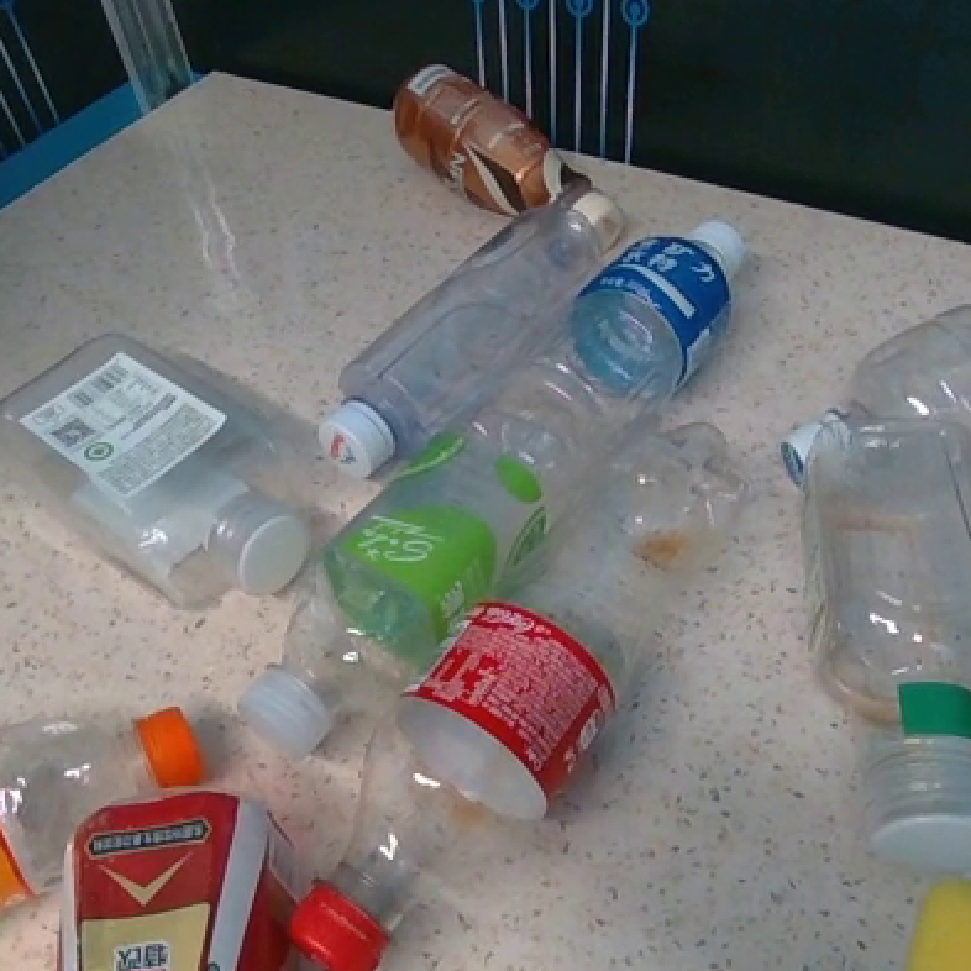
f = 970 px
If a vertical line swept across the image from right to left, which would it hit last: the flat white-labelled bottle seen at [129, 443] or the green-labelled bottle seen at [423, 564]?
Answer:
the flat white-labelled bottle
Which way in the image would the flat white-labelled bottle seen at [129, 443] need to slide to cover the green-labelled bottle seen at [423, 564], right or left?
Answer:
right
